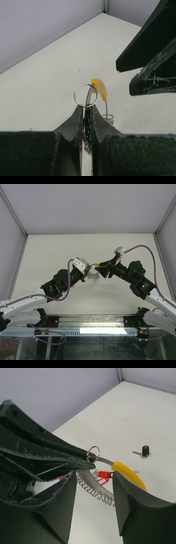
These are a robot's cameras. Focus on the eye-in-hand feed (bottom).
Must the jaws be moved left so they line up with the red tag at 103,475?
No
